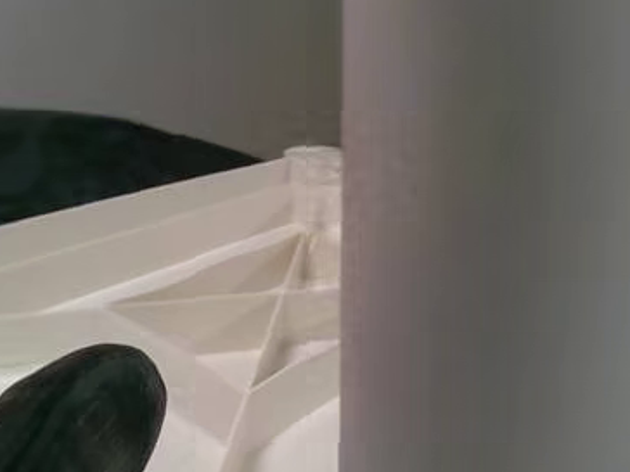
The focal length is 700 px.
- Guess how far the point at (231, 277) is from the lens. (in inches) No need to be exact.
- About 17 in
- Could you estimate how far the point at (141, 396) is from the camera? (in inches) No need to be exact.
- About 3 in
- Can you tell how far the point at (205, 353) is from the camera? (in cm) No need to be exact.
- About 33 cm
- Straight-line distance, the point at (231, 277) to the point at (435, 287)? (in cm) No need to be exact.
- About 37 cm
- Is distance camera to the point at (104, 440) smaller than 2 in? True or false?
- False
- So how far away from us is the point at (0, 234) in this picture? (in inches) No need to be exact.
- About 16 in
